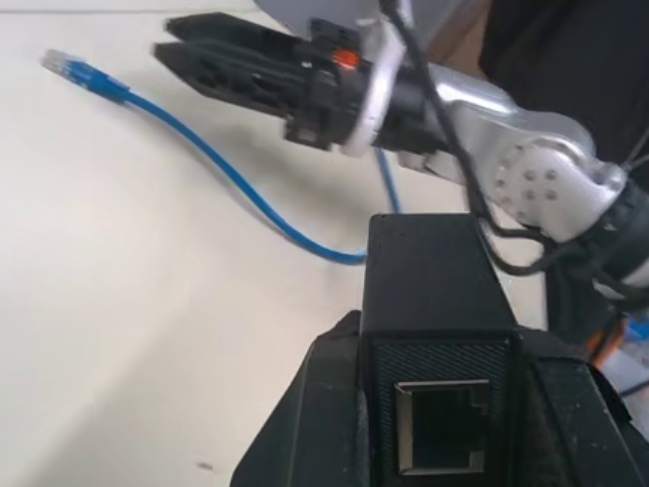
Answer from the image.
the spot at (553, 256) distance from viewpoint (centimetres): 35.5
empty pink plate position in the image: no empty pink plate visible
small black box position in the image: (438, 417)
